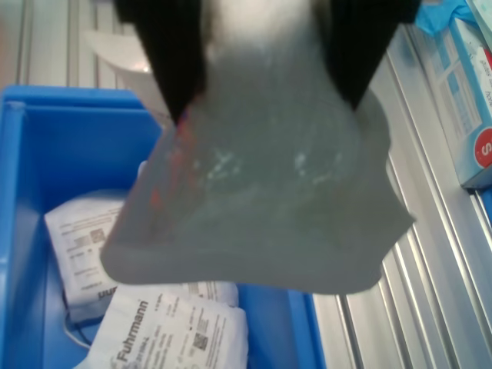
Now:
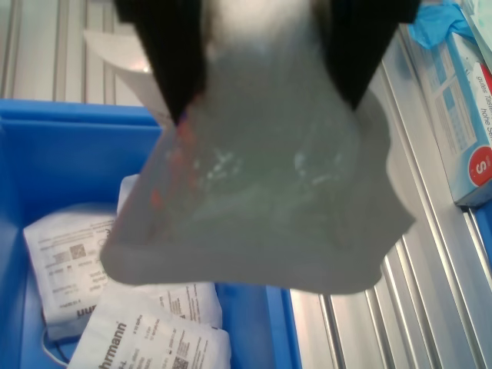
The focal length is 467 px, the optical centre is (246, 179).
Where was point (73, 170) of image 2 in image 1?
[92, 156]
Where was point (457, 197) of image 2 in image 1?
[464, 179]
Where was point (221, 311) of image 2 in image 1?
[237, 291]
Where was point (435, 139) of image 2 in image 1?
[440, 124]
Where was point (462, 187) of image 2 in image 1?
[468, 169]
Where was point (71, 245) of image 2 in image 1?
[91, 230]
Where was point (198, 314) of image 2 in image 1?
[215, 294]
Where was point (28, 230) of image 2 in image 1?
[49, 216]
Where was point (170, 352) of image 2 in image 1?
[190, 328]
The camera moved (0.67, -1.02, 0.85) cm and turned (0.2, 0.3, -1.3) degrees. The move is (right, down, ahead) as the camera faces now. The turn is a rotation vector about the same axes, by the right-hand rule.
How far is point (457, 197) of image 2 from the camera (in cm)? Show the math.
Match in image 1: (464, 179)
Lens distortion: small
Corrected for the turn = (464, 179) rotated by (-0.2, -0.3, 1.3) degrees = (461, 186)
Parallax in y = 186 − 197 = -11 px
Pixels from centre = 186 − 179 = 7 px
Depth = (focal length × move down − pixels from centre × move ahead) ÷ parallax = (467 × (-1.02) − 7 × 0.85) ÷ (-11) = (-476.34 − 5.95) ÷ (-11) = -482.29 ÷ (-11) = 43.8 cm
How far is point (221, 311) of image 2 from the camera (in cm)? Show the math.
Match in image 1: (237, 291)
Lens distortion: small
Corrected for the turn = (237, 291) rotated by (-0.2, -0.3, 1.3) degrees = (232, 292)
Parallax in y = 292 − 311 = -19 px
Pixels from centre = 292 − 179 = 113 px
Depth = (focal length × move down − pixels from centre × move ahead) ÷ parallax = (467 × (-1.02) − 113 × 0.85) ÷ (-19) = (-476.34 − 96.05) ÷ (-19) = -572.39 ÷ (-19) = 30.1 cm
